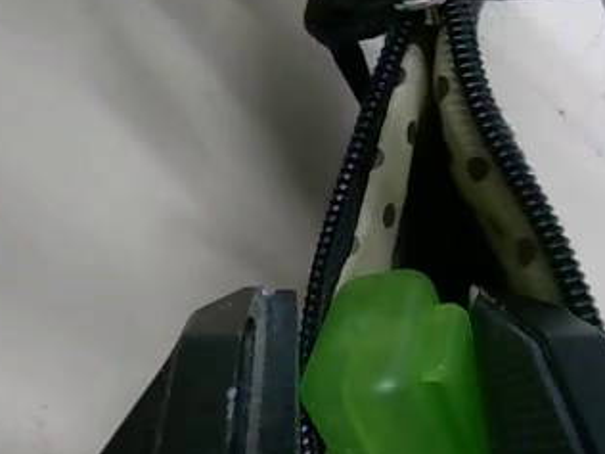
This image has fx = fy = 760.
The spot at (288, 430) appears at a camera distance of 7 centimeters.
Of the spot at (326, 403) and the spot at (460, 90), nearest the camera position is the spot at (326, 403).
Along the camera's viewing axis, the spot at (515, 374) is 8 centimeters out.
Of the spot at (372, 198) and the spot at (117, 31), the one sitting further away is the spot at (117, 31).
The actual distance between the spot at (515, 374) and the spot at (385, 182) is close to 5 centimeters.
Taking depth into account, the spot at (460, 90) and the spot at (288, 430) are 7 centimeters apart.
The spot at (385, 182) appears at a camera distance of 12 centimeters.
